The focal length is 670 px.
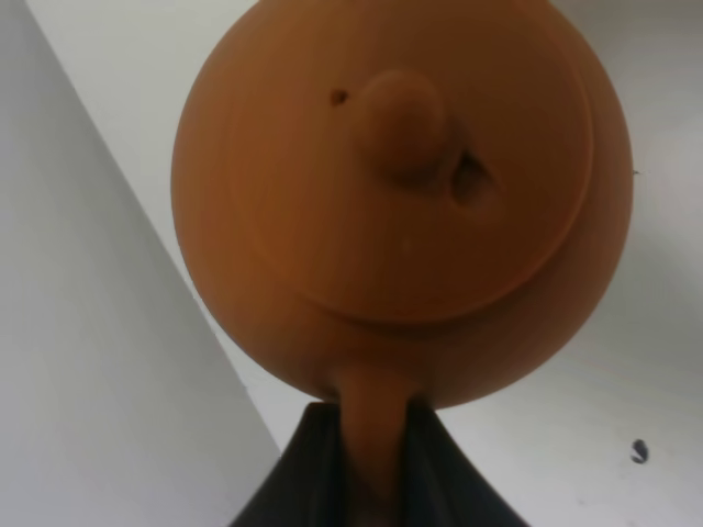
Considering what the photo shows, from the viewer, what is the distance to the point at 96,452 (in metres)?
0.422

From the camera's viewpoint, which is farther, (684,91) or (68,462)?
(68,462)

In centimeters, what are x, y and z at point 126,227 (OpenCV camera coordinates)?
(-15.1, -2.0, 45.3)

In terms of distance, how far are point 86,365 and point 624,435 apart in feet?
1.060

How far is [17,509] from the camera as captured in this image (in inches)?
15.32

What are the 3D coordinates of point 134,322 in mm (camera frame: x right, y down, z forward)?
(-143, 43, 445)

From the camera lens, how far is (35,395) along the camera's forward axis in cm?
40.6

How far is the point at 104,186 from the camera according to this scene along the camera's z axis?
1.464 ft

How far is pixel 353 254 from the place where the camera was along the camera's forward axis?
0.097m

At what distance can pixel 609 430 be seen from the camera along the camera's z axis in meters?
0.239

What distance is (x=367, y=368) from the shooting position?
0.335ft

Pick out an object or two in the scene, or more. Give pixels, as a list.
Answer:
- knobbed lid (411,164)

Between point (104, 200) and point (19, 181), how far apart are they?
2.05 inches

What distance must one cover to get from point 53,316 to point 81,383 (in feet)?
0.149

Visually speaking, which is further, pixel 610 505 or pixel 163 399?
pixel 163 399

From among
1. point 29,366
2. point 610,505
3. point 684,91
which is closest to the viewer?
point 684,91

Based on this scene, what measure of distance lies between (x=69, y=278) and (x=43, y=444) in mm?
101

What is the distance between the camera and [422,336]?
3.97 inches
